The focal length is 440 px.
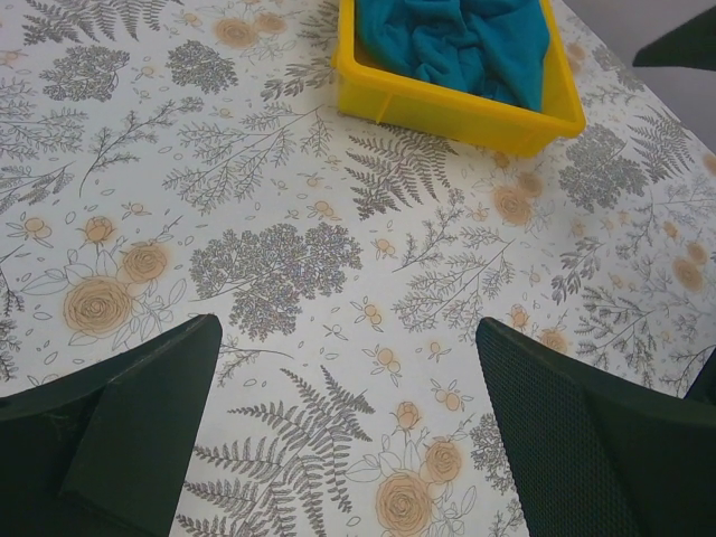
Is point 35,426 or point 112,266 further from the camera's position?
point 112,266

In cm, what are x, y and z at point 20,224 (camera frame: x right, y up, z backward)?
(-21.7, 3.2, -28.6)

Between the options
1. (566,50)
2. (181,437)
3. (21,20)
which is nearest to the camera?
(181,437)

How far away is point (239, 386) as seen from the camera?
286 mm

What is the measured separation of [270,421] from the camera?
283mm

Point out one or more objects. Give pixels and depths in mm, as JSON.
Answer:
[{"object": "tray", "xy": [448, 112], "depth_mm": 397}]

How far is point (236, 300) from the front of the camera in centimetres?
30.9

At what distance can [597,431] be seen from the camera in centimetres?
7.6

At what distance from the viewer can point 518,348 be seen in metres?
0.112

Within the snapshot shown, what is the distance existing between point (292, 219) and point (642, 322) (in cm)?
34.8

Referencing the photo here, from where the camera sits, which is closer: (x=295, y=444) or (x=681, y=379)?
(x=295, y=444)

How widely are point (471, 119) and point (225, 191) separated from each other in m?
0.233

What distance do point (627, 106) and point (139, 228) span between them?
2.001ft

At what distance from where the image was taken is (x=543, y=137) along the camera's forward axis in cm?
42.5

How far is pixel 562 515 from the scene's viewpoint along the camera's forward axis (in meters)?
0.089

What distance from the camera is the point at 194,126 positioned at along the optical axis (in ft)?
1.173

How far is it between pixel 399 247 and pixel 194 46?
260 millimetres

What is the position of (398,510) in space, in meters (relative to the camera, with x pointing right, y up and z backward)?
(0.032, -0.155, -0.284)
